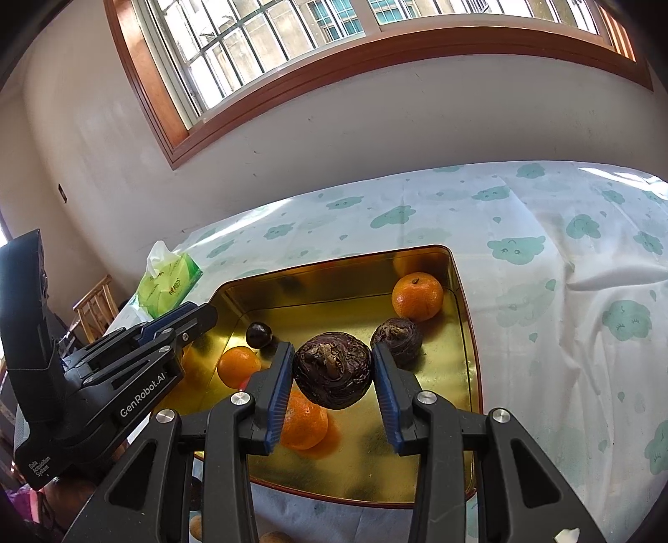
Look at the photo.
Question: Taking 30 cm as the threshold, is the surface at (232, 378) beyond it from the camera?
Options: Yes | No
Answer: No

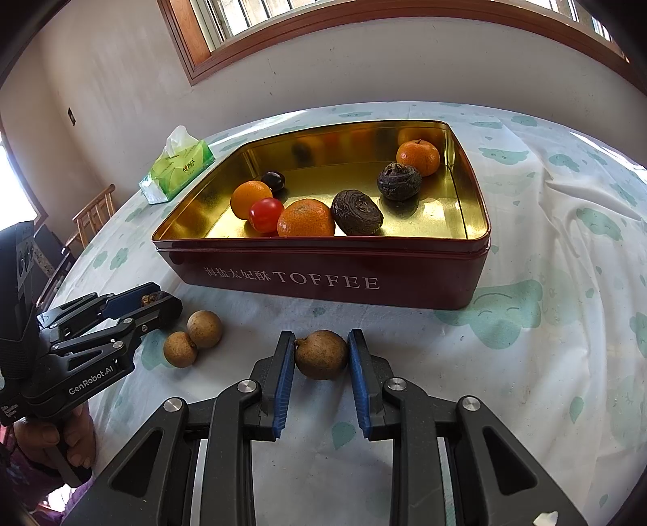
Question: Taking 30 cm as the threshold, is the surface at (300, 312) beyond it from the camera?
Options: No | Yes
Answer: No

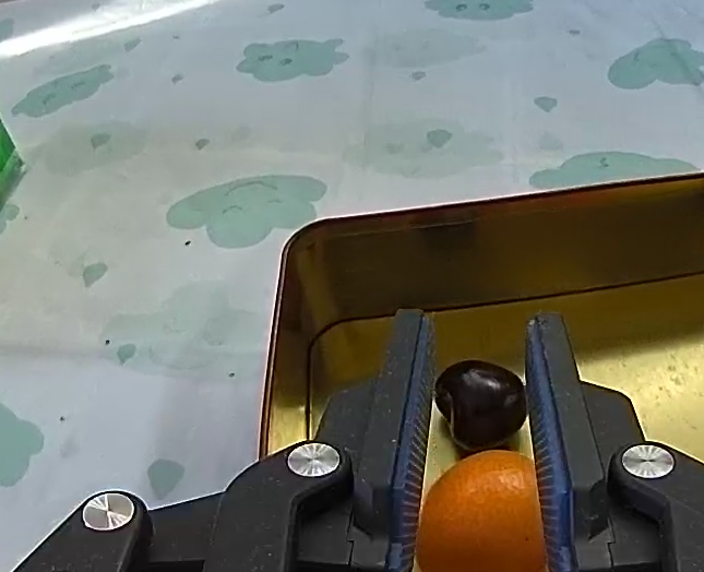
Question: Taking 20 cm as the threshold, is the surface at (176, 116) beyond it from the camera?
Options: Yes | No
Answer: Yes

